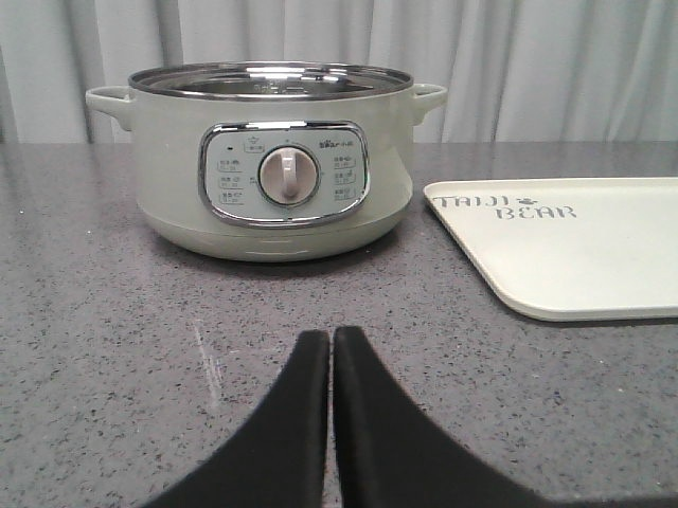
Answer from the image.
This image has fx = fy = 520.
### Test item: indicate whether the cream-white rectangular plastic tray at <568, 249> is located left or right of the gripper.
right

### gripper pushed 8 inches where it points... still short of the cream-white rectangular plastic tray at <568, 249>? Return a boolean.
true

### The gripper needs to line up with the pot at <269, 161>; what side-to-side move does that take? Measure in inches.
left by 1.3 inches

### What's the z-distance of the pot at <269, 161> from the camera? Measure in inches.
13.7 inches

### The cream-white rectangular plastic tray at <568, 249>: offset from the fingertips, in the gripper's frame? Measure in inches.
right by 8.1 inches, down by 4.0 inches, forward by 11.6 inches

